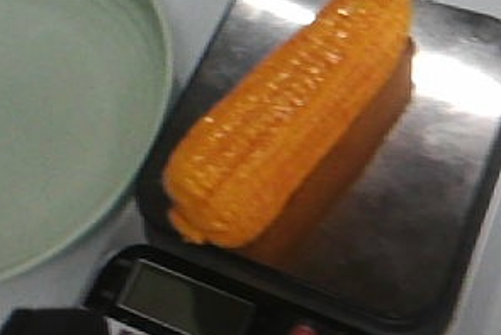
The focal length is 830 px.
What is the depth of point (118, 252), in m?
0.355
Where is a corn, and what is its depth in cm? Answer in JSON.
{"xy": [240, 162], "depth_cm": 30.8}
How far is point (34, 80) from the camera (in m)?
0.428
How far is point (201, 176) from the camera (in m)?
0.306
